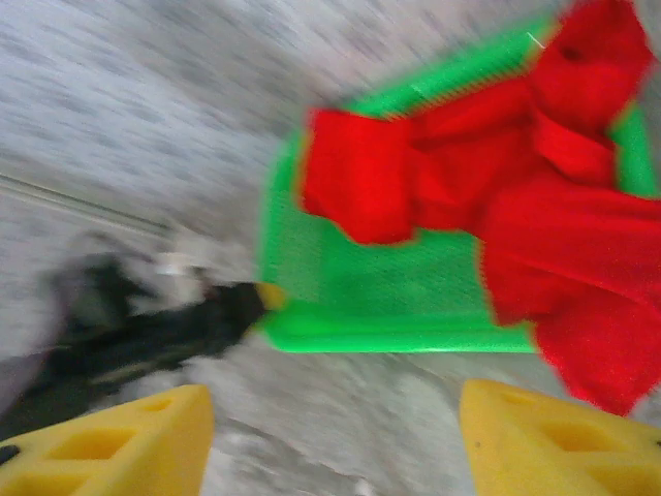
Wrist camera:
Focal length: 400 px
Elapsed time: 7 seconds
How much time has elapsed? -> 7 seconds have elapsed.
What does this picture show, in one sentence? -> A blurry close-up shows red fabric draped over a green plastic container, with yellow gripper fingers at the bottom edge and a dark mechanical-looking object on the left.
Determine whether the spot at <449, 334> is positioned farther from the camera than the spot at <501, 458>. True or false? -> True
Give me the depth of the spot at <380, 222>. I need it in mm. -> 425 mm, roughly.
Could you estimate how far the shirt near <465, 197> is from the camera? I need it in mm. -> Estimated at 363 mm.
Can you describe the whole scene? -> A green container with red fabric hanging over its sides rests on a mottled grey surface. A dark object with a yellow tip reaches in from the left, and two yellow gripper fingers frame the bottom corners. The image is blurred, as if the camera was moving.
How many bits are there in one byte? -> There are eight bits in a byte.
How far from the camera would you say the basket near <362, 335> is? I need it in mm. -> 367 mm.
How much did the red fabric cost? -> The photo doesn't show what it cost, so I can't tell.
